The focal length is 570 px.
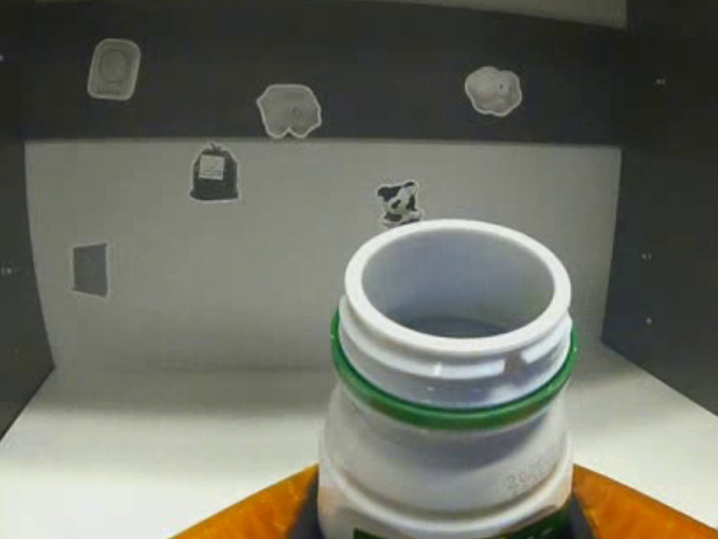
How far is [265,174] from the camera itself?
1.319 feet

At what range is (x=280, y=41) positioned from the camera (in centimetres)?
36.9

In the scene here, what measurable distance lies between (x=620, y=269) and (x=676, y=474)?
0.240 meters

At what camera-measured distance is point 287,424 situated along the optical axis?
1.244ft

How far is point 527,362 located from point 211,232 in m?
0.361

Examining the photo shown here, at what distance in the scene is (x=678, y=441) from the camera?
31.9 cm

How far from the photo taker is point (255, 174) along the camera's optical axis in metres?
0.401

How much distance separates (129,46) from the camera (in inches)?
13.87

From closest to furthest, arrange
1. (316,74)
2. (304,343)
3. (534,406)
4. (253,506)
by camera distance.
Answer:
(534,406) < (253,506) < (316,74) < (304,343)

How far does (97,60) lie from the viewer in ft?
1.154

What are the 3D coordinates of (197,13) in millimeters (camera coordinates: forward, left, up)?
(352, 122, 202)

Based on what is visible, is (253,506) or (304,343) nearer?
(253,506)

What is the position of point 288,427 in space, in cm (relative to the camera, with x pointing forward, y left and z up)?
(37.5, 5.1, -12.5)

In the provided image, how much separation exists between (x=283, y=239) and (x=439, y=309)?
32.5 centimetres

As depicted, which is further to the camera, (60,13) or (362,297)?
(60,13)

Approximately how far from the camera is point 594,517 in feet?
0.349

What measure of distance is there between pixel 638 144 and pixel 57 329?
1.694ft
